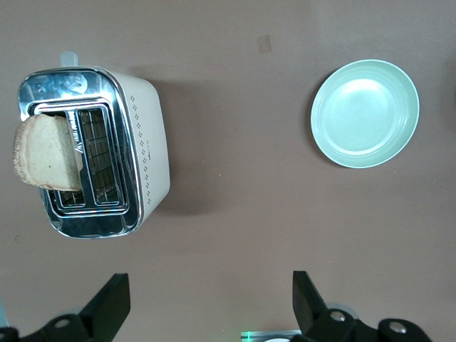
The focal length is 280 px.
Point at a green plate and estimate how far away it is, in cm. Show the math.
Pixel: (365, 114)
Edges: (311, 114), (418, 114)
Apparent size = 418 - 311 = 107 px
Actual size ≈ 20.0 cm
Depth = focal length × actual size / apparent size = 280 × 20.0 / 107 = 52.3 cm
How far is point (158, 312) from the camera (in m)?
0.670
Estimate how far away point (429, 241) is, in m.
0.591
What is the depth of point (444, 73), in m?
0.510
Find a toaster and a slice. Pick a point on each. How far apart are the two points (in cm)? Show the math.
Toaster: at (111, 110), depth ≈ 37.1 cm
Slice: at (45, 159), depth ≈ 36.3 cm
Difference in the image plane ≈ 10.9 cm
Depth difference = 37.1 - 36.3 = 0.8 cm
Distance = √(difference in the image plane² + depth difference²) = √(10.9² + 0.8²) = 10.9 cm
